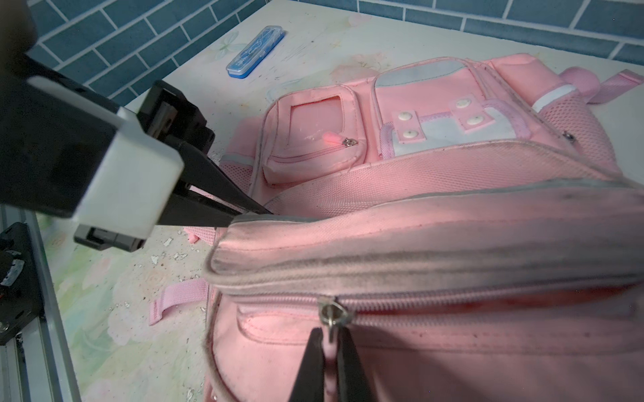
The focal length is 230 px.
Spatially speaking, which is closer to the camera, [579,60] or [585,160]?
[585,160]

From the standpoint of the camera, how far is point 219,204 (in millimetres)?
151

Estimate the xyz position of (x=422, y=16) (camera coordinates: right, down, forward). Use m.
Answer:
(0.192, -0.368, 0.459)

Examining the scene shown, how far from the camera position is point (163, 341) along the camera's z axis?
0.814 ft

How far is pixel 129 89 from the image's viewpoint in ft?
1.837

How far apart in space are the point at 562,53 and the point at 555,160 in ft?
0.971

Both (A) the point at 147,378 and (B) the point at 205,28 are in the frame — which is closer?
(A) the point at 147,378

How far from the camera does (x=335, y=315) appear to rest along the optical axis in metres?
0.089

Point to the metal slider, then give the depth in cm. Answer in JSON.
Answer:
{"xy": [333, 312], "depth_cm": 8.9}

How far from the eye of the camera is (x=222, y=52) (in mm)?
550

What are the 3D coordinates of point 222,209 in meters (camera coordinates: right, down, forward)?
(-0.070, -0.001, 0.151)

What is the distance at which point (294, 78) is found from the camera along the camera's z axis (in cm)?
43.6

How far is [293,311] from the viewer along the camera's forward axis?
0.101 m

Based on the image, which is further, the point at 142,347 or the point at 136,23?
the point at 136,23

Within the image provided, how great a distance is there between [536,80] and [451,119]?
0.101 metres

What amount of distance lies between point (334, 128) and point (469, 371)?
23.9cm

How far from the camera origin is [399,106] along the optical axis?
0.850 feet

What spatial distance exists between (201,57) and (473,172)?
662 millimetres
